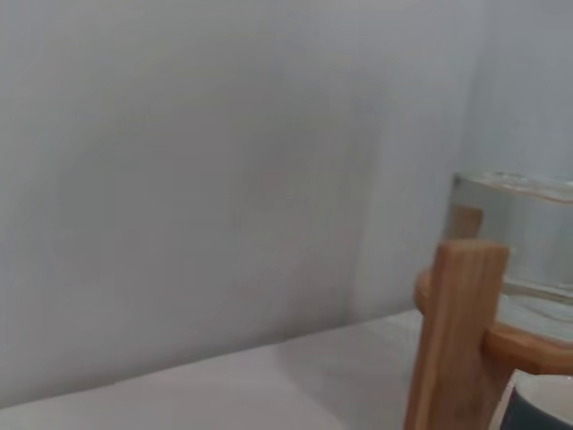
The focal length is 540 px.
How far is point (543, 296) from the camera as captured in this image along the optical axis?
0.247m

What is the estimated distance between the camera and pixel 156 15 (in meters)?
0.306

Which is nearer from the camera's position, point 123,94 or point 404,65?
point 123,94

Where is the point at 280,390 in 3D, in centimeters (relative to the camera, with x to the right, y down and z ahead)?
(0.0, 11.7, 37.2)

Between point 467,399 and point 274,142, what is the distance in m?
0.216

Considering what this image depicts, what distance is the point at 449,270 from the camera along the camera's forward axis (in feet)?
0.748

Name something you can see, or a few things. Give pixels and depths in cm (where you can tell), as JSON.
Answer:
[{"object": "stand leg", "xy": [452, 336], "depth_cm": 23.4}, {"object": "cup", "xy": [537, 413]}]

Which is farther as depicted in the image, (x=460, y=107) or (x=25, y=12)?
(x=460, y=107)

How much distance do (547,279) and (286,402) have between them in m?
0.186

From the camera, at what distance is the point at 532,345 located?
23.5 cm

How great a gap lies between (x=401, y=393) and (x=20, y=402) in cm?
24.9

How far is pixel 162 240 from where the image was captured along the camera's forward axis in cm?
35.6

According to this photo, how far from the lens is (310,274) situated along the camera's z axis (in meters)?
0.459

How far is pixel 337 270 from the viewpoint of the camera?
0.480 m

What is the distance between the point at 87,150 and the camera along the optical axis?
306 millimetres

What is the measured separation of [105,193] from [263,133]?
0.118m

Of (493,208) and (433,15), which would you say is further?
(433,15)

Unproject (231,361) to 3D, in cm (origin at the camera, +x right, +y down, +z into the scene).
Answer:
(-3.6, 10.5, 39.9)
